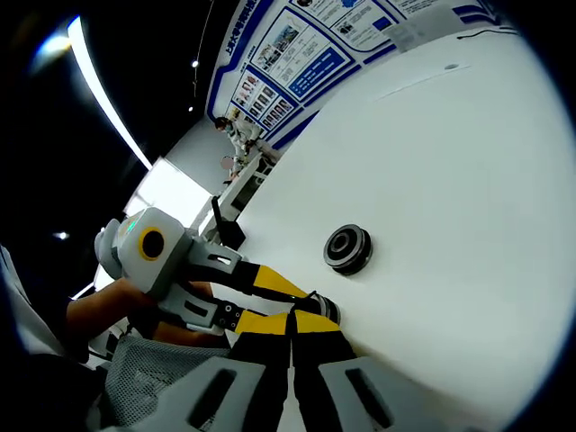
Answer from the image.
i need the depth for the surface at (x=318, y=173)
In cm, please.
34.9 cm
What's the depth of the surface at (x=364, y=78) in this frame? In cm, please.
64.8 cm
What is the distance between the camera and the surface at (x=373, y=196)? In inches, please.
7.5 in
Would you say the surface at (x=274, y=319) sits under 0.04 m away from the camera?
No
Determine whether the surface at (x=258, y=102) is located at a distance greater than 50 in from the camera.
Yes
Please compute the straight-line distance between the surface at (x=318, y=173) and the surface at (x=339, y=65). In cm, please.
218.2 cm
